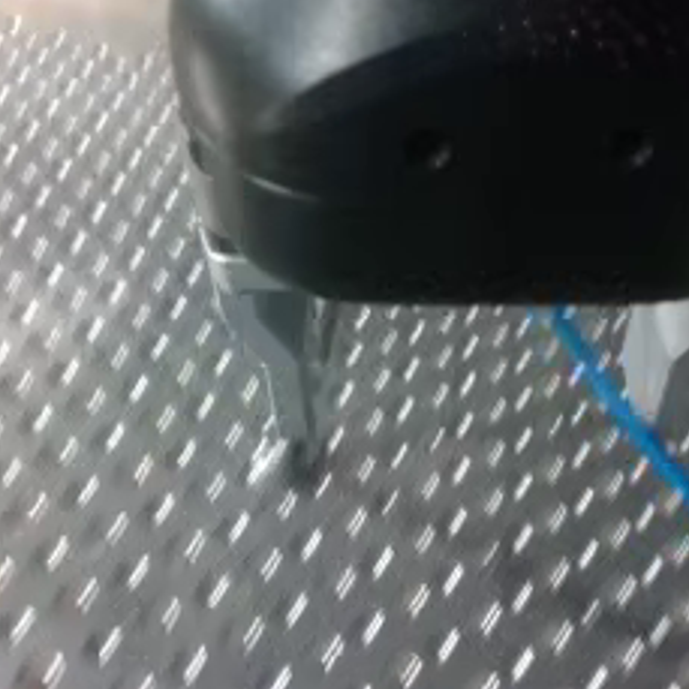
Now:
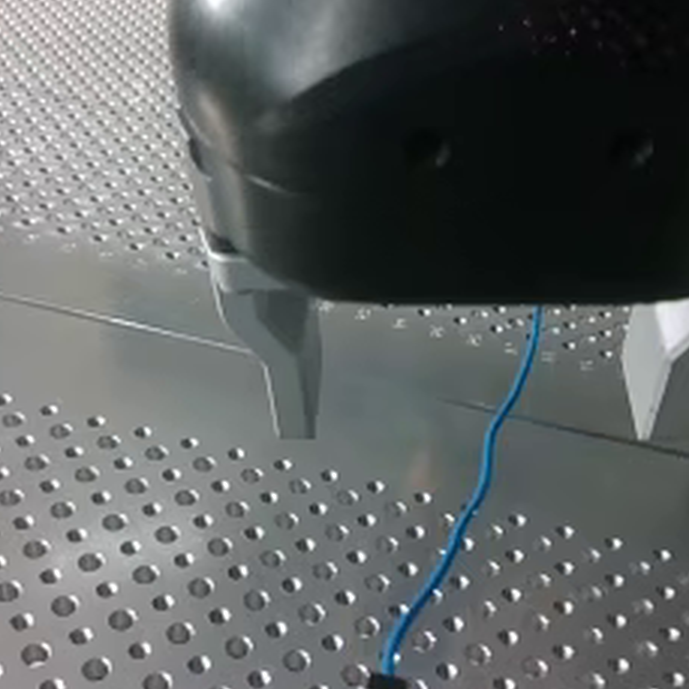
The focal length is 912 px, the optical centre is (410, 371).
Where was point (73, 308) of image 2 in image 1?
out of view
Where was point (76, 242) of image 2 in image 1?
out of view
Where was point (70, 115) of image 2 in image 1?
out of view
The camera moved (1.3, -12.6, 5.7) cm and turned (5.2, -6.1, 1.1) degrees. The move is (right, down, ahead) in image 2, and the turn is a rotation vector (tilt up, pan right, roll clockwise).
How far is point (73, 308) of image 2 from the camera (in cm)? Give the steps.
Same point in image 1: out of view, so can't triangulate
Depth ≈ 44.2 cm
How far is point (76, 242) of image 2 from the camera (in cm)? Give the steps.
Same point in image 1: out of view, so can't triangulate
Depth ≈ 48.9 cm
